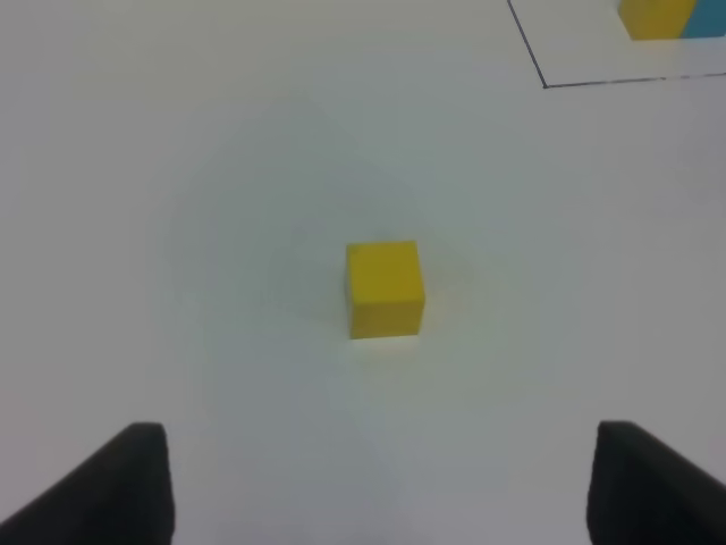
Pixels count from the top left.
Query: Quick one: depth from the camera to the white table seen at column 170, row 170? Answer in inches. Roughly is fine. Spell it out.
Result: Eighteen inches.
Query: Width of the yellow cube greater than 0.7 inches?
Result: Yes.
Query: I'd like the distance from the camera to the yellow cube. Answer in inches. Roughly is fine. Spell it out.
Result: Fourteen inches.
